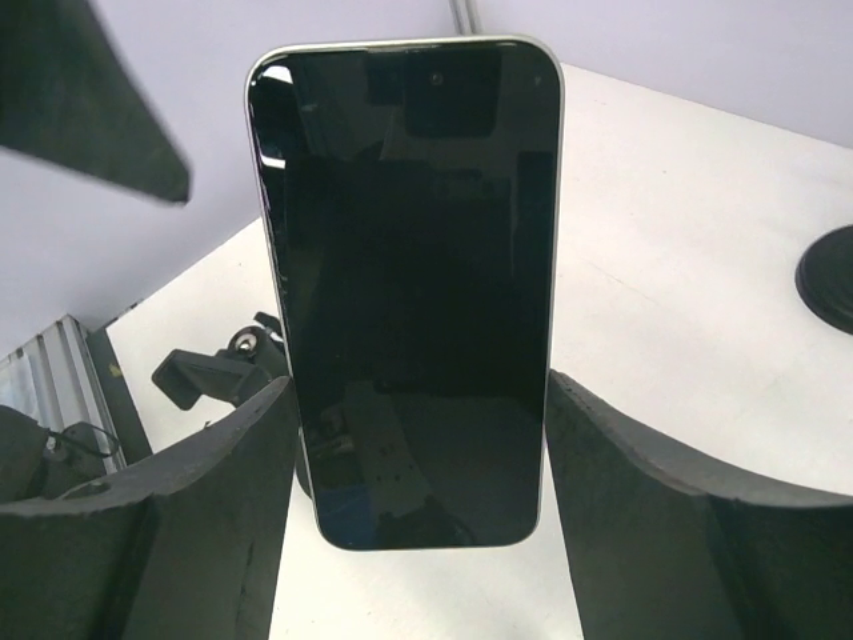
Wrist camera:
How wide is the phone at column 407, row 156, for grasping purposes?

0.07 meters

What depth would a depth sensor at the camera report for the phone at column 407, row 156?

0.12 meters

